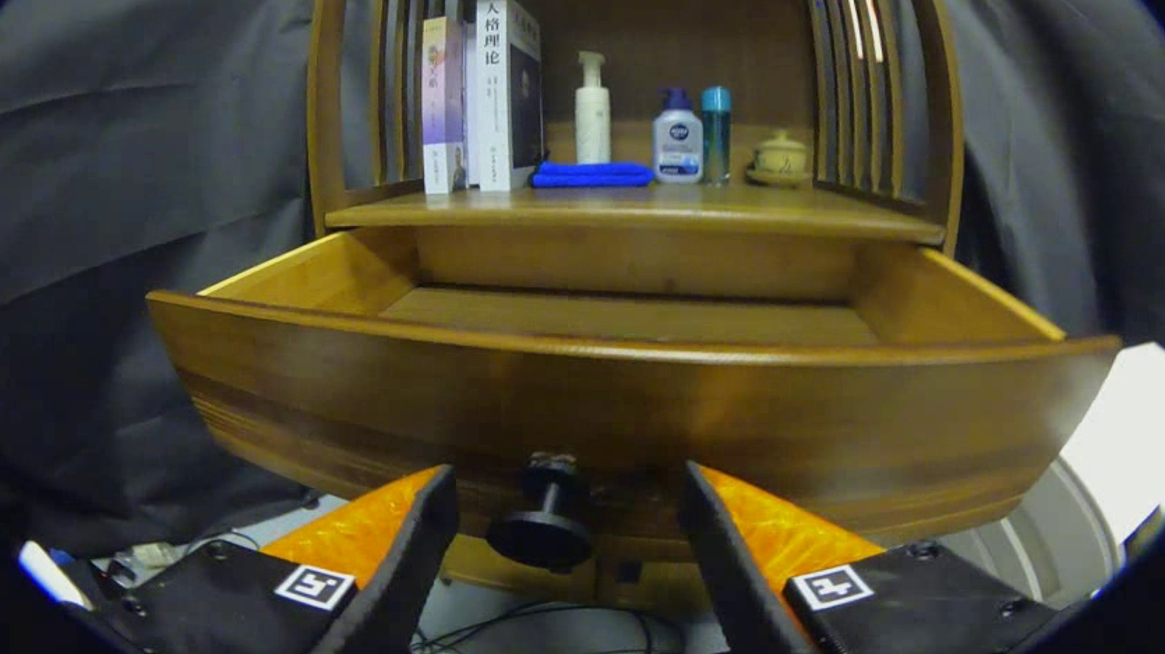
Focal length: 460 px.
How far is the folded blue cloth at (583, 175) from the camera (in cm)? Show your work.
Physical span ≈ 13.2 cm
Endpoints: (533, 175), (652, 175)
Apparent span = 652 − 533 = 119 px
Depth = focal length × physical span / apparent span = 460 × 13.2 / 119 = 51.0 cm
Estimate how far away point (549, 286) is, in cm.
46.5
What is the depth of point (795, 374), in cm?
12.3
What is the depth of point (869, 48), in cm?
34.1
